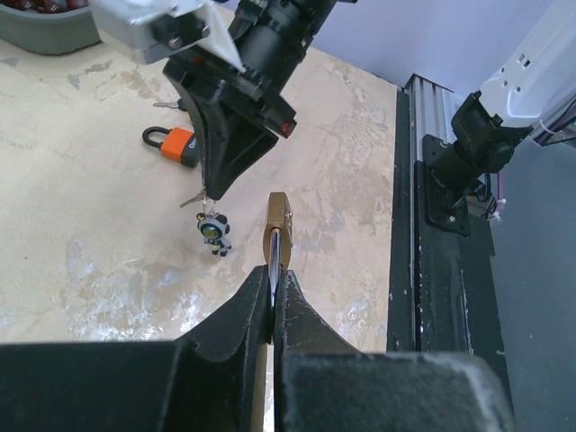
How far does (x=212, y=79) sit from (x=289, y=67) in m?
0.060

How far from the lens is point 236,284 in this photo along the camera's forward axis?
358mm

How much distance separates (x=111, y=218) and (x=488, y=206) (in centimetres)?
53.0

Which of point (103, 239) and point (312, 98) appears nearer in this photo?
point (103, 239)

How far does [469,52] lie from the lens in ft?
2.211

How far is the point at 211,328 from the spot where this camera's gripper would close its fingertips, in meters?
0.065

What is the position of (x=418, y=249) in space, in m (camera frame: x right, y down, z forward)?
(0.166, 0.041, 0.465)

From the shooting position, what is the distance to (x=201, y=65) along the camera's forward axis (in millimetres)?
220

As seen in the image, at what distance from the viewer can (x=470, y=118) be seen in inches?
18.13

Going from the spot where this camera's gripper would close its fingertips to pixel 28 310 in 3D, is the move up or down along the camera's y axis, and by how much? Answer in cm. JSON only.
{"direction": "down", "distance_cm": 5.2}

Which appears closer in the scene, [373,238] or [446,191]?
[373,238]

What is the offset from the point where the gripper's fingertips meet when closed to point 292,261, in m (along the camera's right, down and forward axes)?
(0.007, 0.023, 0.247)

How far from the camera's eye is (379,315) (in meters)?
0.394

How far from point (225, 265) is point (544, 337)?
0.413 metres

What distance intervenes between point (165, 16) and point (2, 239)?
0.272 metres

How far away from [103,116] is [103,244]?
0.176 meters

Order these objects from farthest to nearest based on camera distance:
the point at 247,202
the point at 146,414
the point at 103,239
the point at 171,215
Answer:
1. the point at 247,202
2. the point at 171,215
3. the point at 103,239
4. the point at 146,414

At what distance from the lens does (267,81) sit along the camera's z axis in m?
0.225

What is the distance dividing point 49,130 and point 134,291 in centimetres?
21.7

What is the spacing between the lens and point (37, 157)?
364 mm

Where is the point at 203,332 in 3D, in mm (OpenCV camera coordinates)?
(-21, 27, 82)

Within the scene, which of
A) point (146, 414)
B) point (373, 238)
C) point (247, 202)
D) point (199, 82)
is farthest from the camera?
point (373, 238)

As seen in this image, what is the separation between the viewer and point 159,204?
38.0cm

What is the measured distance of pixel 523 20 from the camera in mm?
618

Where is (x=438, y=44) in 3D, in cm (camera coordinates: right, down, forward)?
(28.0, -33.7, 67.2)

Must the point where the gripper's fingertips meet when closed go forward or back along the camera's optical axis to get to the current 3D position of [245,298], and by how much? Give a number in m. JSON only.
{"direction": "back", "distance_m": 0.041}

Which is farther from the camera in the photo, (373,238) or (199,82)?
(373,238)
